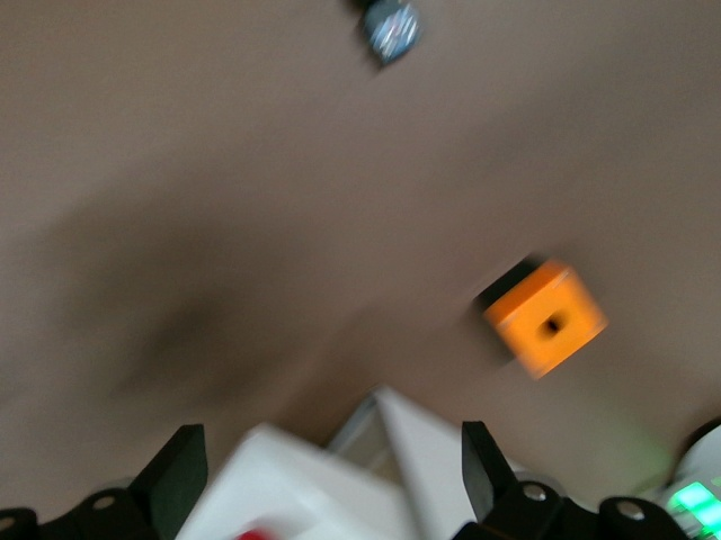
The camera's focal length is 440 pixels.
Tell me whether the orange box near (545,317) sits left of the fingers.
No
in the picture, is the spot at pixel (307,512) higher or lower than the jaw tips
Lower
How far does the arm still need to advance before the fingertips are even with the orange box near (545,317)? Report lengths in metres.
0.237 metres
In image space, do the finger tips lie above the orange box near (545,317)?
No
